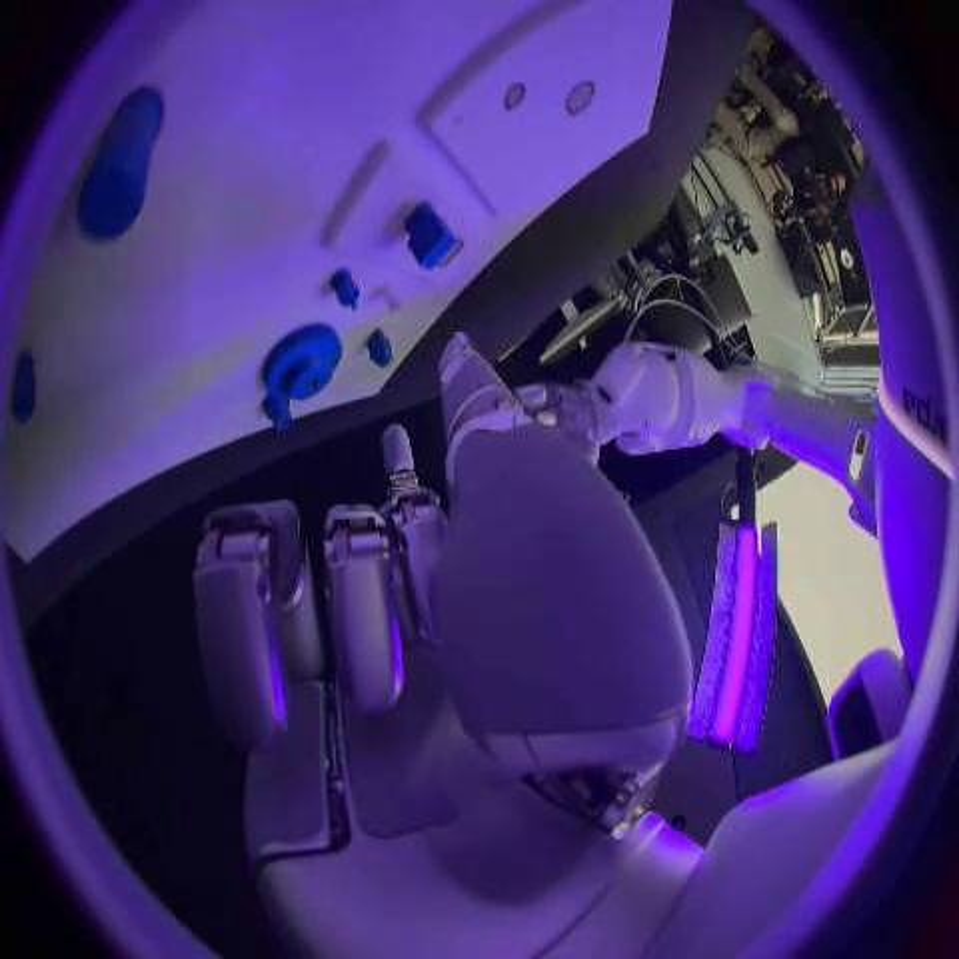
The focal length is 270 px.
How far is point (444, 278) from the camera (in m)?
0.210
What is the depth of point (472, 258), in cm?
20.4
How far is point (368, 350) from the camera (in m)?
0.223
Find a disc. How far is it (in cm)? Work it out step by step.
Pixel: (300, 366)
Edge pixels: (285, 396), (321, 324)
Size in pixels = √((321 − 285)² + (396 − 324)²) = 80 px
Real size ≈ 5.0 cm
Depth = focal length × real size / size in pixels = 270 × 5.0 / 80 = 16.9 cm
